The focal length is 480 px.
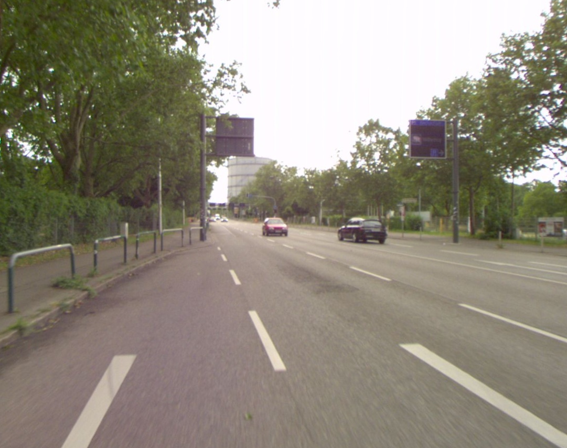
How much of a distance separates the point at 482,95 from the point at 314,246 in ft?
47.1

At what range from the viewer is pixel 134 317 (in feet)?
25.8

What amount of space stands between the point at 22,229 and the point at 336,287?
10400mm

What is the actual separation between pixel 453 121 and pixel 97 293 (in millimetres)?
26801

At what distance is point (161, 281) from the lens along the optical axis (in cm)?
1207

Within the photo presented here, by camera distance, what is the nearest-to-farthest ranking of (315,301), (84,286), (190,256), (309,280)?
1. (315,301)
2. (84,286)
3. (309,280)
4. (190,256)

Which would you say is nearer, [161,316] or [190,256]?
[161,316]

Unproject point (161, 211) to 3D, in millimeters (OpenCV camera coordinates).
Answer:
(-9335, -889, 34748)

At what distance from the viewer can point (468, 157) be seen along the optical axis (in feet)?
119

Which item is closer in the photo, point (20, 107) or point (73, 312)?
point (73, 312)

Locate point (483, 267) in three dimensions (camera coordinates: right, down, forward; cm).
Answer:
(558, 126, 1440)

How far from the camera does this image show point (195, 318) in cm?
774

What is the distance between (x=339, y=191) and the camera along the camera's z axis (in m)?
65.4

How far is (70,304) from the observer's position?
8.41m

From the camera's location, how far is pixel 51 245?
672 inches

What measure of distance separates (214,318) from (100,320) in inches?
76.1

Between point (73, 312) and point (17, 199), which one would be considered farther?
point (17, 199)

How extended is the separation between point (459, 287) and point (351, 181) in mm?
45218

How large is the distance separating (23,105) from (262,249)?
12.0m

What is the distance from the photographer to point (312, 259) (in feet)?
54.8

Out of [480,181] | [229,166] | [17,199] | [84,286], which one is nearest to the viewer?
[84,286]

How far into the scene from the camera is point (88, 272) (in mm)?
12727

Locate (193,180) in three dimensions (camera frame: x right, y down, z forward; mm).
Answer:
(-11190, -5249, 56326)
